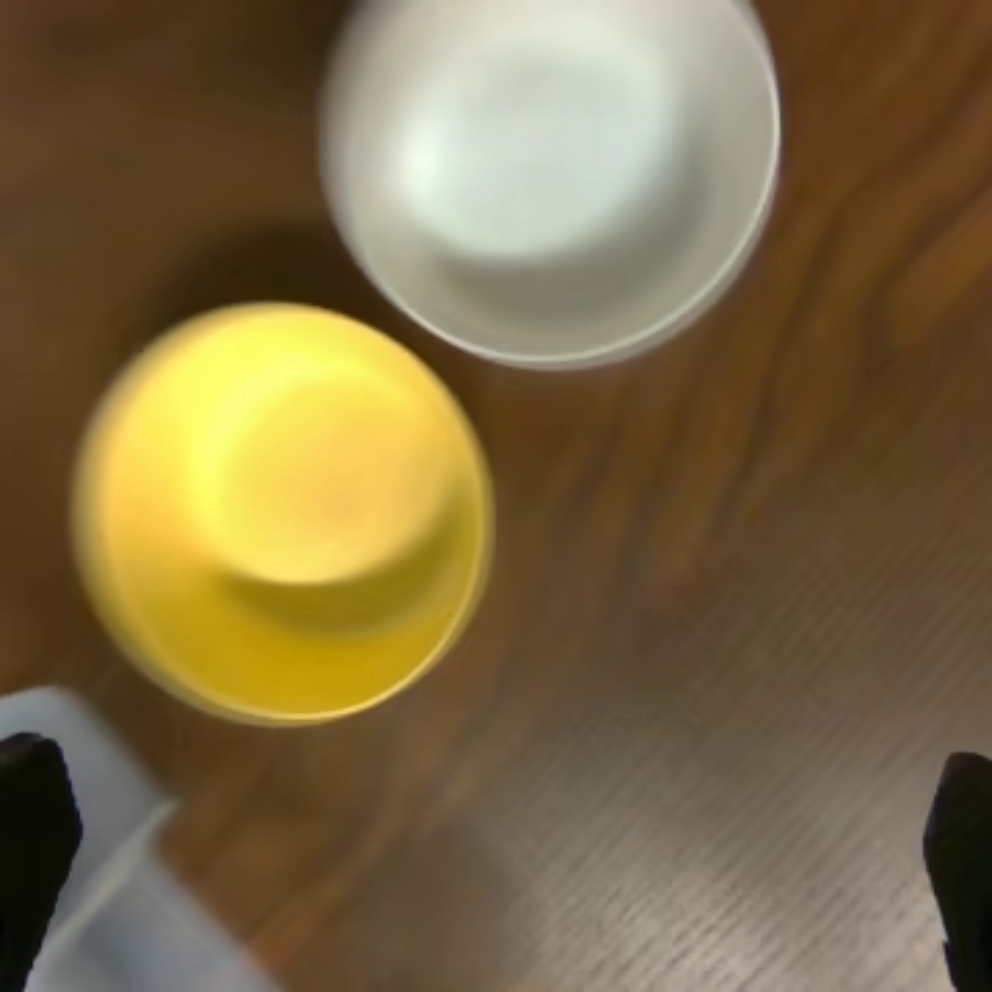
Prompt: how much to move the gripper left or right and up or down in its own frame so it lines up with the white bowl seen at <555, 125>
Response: right: 0.8 in and up: 2.4 in

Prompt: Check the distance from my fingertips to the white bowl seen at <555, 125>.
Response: roughly 9.3 in

